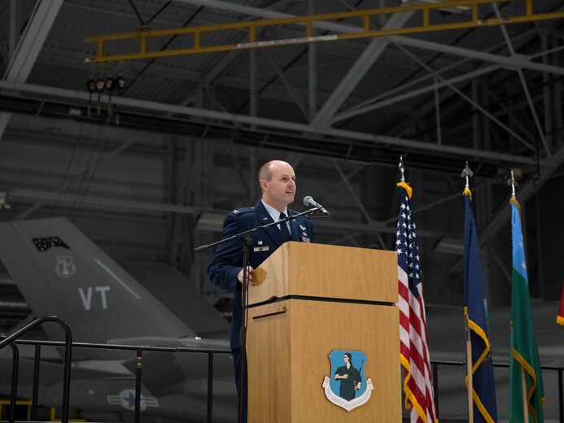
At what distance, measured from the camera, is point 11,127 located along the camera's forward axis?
18505 millimetres

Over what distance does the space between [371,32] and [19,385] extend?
6.79 m

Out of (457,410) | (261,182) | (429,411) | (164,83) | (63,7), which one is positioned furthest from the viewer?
(164,83)

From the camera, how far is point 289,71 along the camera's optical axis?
1811cm

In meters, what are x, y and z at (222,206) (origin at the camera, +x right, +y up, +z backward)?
(-1.34, 0.12, -18.93)

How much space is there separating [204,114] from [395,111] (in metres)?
7.83

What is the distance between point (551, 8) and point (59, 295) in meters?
11.2

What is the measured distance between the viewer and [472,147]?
21.0 metres

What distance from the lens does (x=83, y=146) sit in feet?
62.7

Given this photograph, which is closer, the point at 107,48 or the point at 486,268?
the point at 107,48

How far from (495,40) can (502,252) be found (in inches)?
215

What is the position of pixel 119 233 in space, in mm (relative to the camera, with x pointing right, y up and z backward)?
(-3848, -510, -19857)

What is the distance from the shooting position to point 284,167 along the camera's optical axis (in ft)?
13.6

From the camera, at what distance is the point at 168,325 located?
11.0 m

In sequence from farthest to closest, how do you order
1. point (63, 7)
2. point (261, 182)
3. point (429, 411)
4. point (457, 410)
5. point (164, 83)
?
1. point (164, 83)
2. point (63, 7)
3. point (457, 410)
4. point (429, 411)
5. point (261, 182)

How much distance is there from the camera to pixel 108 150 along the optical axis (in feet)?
63.4

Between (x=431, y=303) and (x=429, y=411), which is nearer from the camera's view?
(x=429, y=411)

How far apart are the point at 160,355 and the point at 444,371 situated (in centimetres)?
364

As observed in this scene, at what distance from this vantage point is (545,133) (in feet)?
58.1

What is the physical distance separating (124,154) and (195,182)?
2062 millimetres

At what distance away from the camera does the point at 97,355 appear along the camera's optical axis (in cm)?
1093

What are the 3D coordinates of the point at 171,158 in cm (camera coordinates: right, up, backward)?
(-262, 126, -1990)

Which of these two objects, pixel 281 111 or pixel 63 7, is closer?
pixel 63 7
